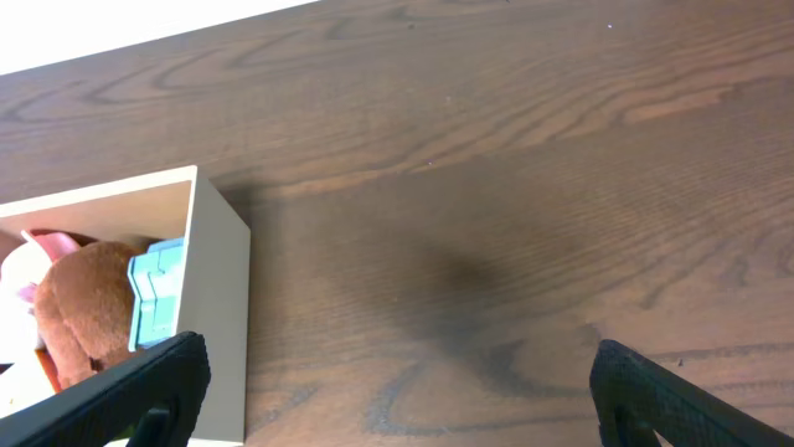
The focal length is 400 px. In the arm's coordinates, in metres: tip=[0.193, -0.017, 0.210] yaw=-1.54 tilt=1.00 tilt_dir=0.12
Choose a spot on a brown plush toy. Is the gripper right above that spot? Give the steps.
Brown plush toy: pixel (83, 299)
Where the gripper would land: (440, 439)
Gap right in the picture ≈ -0.242 m
Gap up in the picture ≈ 0.081 m
Picture right, in the arm's axes = (cos(yaw), sin(yaw)) = (cos(-1.54), sin(-1.54)) = (0.031, -1.000)
Picture up, in the arm's axes = (-sin(yaw), cos(yaw)) = (1.000, 0.031)
Move = gap right × picture right + gap up × picture up = -0.242 × (0.031, -1.000) + 0.081 × (1.000, 0.031) = (0.073, 0.245) m
Goal = tip + move = (0.193, -0.017) + (0.073, 0.245) = (0.266, 0.228) m
Distance to move = √(0.073² + 0.245²) = 0.256 m
Lined up (within 0.02 m)? 0.256 ≥ 0.02, so no
